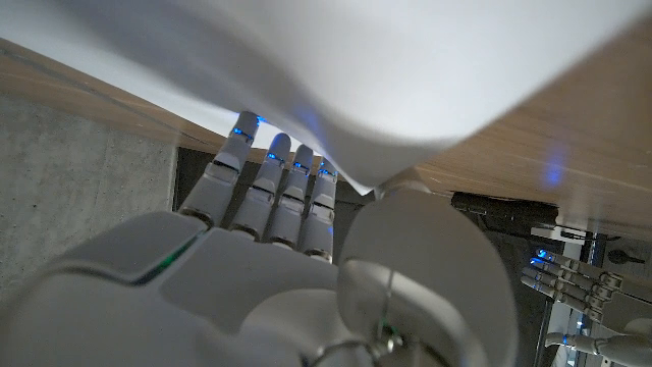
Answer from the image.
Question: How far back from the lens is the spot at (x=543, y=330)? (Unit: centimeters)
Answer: About 93.6 cm from the camera.

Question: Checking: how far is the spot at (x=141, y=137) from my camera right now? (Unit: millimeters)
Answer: I'd say 599 mm.

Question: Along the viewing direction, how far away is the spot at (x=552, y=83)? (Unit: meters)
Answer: Maybe 0.067 m.

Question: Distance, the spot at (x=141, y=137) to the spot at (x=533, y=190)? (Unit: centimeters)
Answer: approx 79.9 cm

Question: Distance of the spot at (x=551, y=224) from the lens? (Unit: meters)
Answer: The depth is 0.302 m.

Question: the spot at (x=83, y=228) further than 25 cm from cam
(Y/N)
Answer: Y

